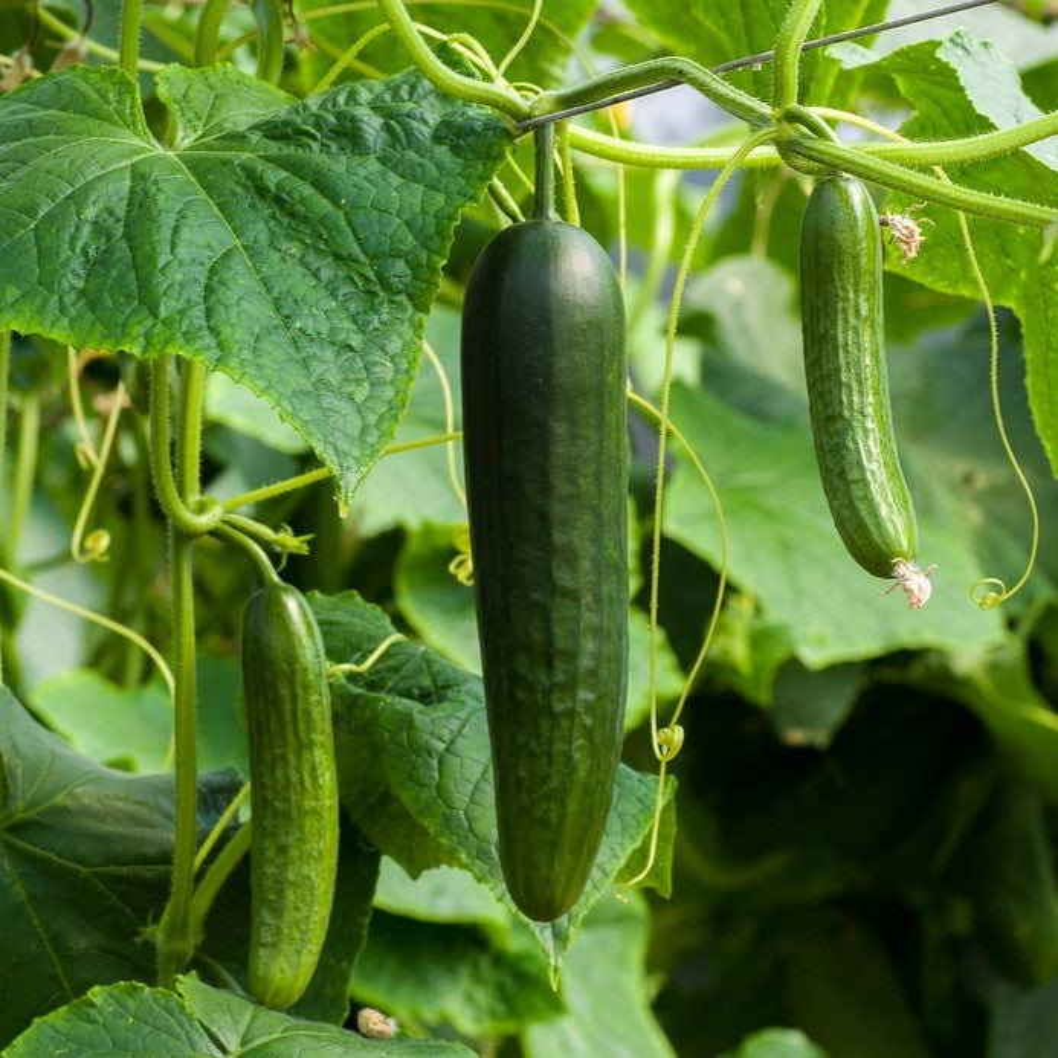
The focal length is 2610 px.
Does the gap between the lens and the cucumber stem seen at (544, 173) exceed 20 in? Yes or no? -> yes
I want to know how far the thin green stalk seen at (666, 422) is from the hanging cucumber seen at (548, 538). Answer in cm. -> 7.0 cm
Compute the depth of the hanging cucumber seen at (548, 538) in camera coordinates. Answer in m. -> 0.605 m
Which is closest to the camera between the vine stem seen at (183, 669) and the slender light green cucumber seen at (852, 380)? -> the slender light green cucumber
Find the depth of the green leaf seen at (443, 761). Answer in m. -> 0.720 m
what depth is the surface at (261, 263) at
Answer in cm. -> 61.3 cm
